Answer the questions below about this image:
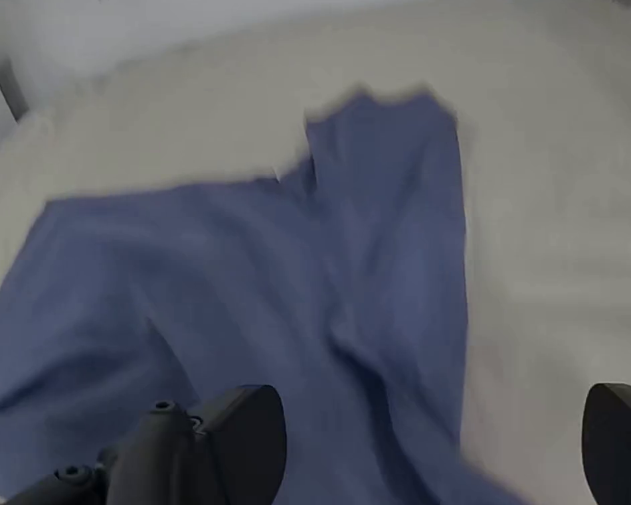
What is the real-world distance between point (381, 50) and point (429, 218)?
1.369 feet

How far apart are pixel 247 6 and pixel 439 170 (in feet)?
3.271

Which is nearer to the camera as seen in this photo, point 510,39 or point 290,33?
point 510,39

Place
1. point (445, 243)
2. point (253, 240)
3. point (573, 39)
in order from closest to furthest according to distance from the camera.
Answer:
point (445, 243)
point (253, 240)
point (573, 39)

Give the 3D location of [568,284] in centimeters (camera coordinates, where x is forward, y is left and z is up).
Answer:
(22.0, -17.1, -2.6)

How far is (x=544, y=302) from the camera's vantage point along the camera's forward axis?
0.219 meters

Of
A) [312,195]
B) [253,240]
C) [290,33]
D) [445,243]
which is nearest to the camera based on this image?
[445,243]

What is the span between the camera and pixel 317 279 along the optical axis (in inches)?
10.77

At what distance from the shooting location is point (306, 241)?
0.301 metres

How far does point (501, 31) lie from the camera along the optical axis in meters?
0.520

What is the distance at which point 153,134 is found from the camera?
56.4 centimetres

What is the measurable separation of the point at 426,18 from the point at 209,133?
1.660ft

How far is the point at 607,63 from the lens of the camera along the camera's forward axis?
1.233 feet

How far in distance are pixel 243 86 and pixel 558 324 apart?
1.894 feet

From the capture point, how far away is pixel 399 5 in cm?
80.8

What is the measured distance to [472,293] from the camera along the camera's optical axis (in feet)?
0.801

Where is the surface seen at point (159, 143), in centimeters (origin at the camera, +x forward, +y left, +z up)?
(53.1, 23.8, 15.0)

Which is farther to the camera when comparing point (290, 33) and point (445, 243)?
point (290, 33)

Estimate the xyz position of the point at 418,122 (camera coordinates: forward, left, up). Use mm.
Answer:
(363, -101, 134)

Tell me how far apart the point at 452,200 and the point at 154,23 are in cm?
122.0

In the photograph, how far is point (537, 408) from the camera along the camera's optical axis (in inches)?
7.22

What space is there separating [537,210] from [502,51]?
1.136ft

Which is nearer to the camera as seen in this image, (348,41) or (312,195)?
(312,195)
